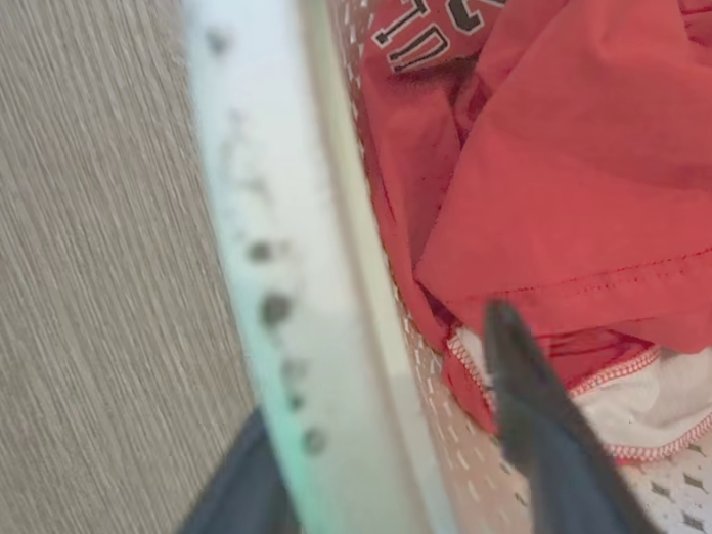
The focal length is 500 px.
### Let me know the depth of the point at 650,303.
The point at 650,303 sits about 139 mm away.

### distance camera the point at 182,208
I'd estimate 212 mm.

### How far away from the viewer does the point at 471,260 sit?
Somewhere near 151 mm.

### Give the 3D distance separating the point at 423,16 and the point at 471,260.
About 75 mm.

